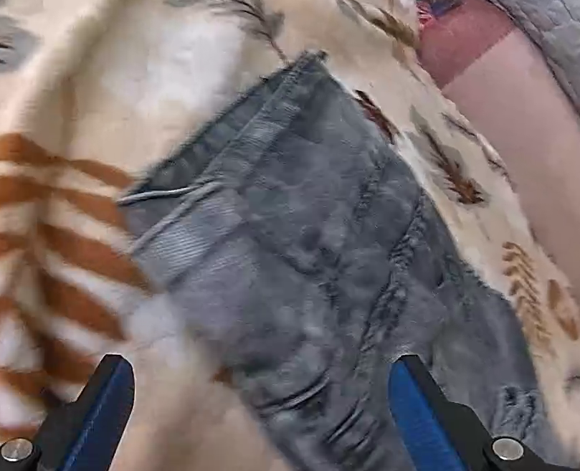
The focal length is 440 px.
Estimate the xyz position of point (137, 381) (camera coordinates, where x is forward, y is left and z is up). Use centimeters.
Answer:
(13.3, 5.0, -4.8)

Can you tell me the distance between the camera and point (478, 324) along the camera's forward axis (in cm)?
28.6

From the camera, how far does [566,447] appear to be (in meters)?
0.397

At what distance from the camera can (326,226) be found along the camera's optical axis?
194 millimetres

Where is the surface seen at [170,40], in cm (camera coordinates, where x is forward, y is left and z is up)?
(21.3, 6.2, 10.5)

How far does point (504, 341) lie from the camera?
30.9 cm

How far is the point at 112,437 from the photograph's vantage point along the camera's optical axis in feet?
0.276

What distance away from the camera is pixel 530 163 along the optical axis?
25.89 inches

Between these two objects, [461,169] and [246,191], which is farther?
[461,169]

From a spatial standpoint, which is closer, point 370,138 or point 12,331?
point 12,331

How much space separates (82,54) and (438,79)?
2.039 feet

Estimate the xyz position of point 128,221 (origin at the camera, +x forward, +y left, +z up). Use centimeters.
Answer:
(15.1, 5.8, 0.5)

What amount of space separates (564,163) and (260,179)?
671 millimetres

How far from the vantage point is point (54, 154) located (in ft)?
0.465

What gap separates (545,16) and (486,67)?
0.141m

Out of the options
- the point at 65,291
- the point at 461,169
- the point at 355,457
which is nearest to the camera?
the point at 65,291

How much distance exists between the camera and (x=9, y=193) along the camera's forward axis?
0.379 feet

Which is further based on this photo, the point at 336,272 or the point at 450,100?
the point at 450,100

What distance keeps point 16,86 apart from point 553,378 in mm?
557

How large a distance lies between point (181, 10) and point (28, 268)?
189mm

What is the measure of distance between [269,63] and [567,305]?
0.625 metres

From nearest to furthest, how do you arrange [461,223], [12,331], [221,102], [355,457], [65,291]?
[12,331], [65,291], [355,457], [221,102], [461,223]

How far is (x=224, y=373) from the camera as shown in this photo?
15.5 centimetres
